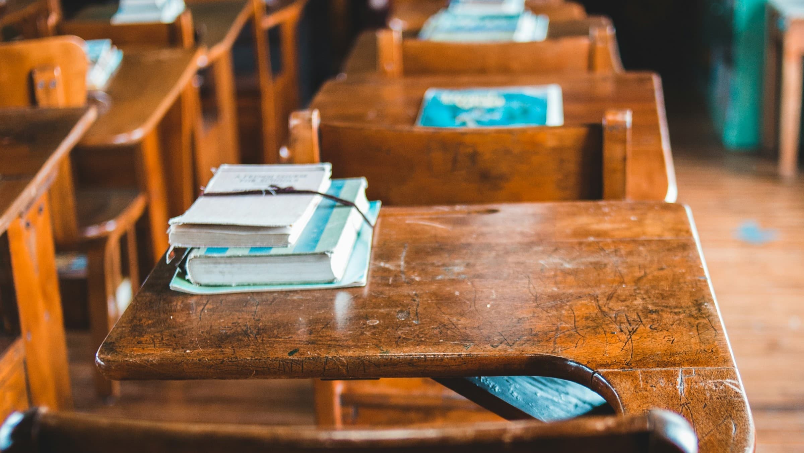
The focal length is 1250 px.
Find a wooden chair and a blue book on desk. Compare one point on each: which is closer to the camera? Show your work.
Wooden chair: pixel (456, 182), depth ≈ 139.5 cm
Blue book on desk: pixel (296, 257), depth ≈ 113.7 cm
Depths: 113.7 < 139.5
Answer: blue book on desk
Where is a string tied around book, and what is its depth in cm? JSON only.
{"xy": [288, 192], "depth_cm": 122.3}
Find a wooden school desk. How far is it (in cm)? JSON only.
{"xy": [577, 110], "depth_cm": 170.2}
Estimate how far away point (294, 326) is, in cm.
108.4
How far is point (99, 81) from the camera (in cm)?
212.2
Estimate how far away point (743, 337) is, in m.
2.193
